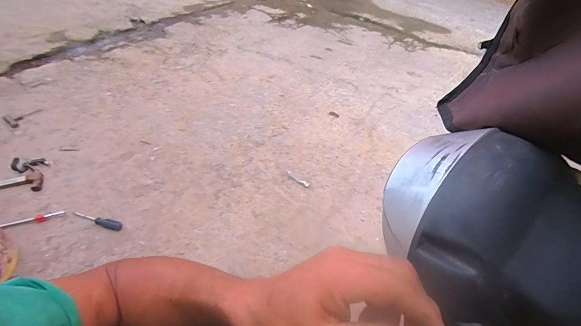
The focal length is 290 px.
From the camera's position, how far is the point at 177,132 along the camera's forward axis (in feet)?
4.791

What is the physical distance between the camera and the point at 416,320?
180 mm

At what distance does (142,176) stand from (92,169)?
8.40 inches

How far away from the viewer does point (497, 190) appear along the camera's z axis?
0.679 ft

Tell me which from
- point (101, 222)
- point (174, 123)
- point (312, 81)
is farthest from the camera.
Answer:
point (312, 81)

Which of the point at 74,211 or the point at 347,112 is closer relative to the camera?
the point at 74,211

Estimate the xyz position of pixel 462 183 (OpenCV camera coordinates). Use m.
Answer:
(0.129, 0.016, 0.217)

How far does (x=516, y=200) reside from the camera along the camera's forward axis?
205 mm

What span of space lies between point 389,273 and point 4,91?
2.203 m

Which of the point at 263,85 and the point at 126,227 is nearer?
the point at 126,227

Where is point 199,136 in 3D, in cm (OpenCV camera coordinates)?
(-45.6, -13.4, 144.8)

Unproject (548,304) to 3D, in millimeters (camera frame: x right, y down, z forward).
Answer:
(175, 96, 196)

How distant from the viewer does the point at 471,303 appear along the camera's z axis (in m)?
0.210

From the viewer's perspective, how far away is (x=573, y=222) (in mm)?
204

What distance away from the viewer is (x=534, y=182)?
0.209 metres

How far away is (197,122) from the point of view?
1536 mm

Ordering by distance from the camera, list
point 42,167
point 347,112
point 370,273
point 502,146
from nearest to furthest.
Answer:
point 370,273, point 502,146, point 42,167, point 347,112

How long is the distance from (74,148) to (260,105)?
0.944m

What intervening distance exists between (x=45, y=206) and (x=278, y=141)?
0.985 metres

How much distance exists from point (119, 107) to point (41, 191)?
609 millimetres

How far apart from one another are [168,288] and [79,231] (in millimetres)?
955

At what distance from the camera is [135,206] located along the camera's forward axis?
3.676ft

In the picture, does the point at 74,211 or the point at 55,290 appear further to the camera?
the point at 74,211
